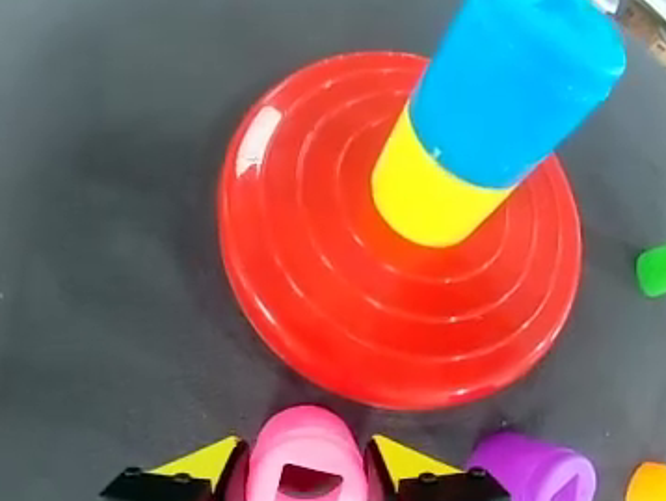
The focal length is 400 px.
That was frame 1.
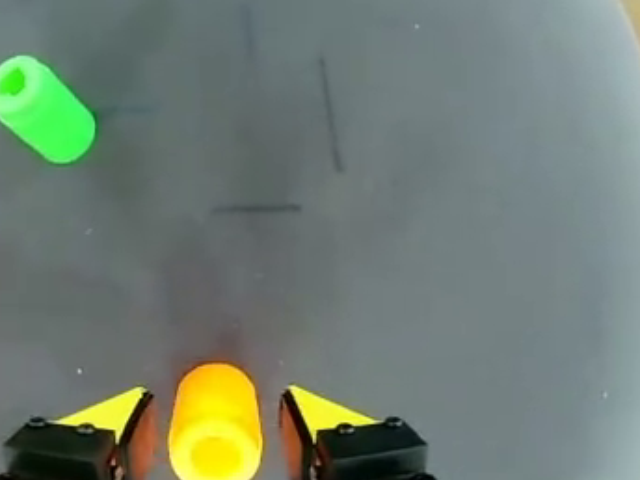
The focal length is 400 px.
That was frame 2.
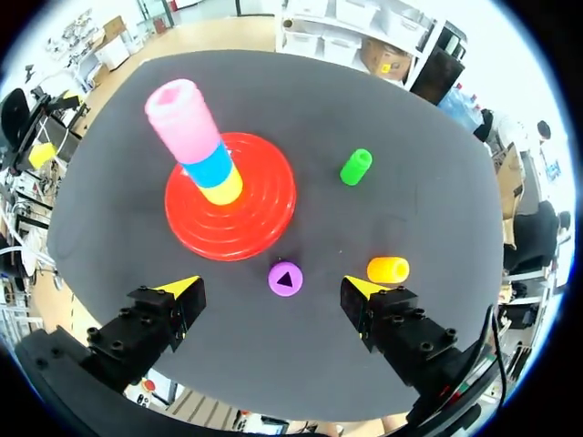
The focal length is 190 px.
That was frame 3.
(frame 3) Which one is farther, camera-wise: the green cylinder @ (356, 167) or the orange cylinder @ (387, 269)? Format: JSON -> {"answer": "green cylinder"}
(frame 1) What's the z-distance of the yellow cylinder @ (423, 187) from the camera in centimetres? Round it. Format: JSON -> {"answer_cm": 12}
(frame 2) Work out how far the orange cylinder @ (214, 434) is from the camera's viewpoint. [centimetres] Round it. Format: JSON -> {"answer_cm": 10}
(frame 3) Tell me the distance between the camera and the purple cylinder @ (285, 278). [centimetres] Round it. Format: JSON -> {"answer_cm": 17}
